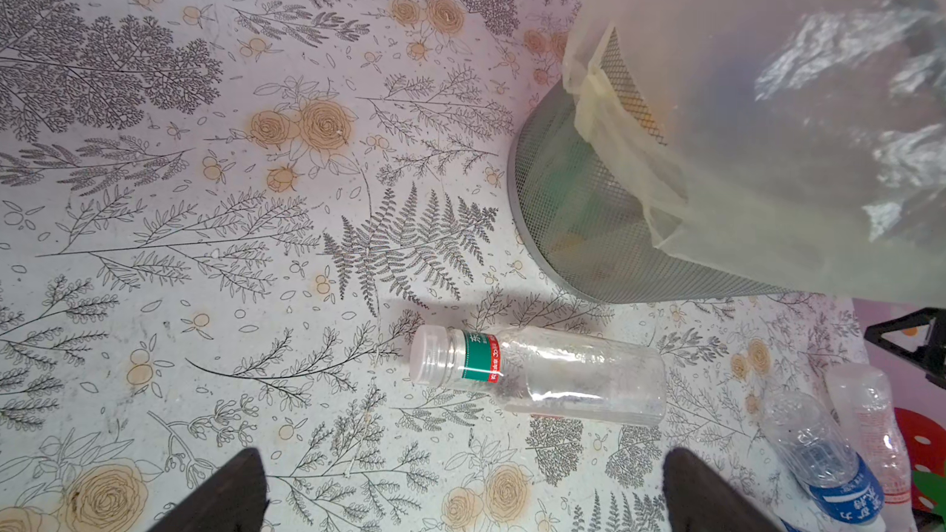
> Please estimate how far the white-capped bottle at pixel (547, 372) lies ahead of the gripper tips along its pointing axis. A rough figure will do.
0.15 meters
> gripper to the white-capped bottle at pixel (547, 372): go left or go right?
right
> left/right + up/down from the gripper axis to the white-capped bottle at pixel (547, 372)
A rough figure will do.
0.05 meters right; 0.12 meters down
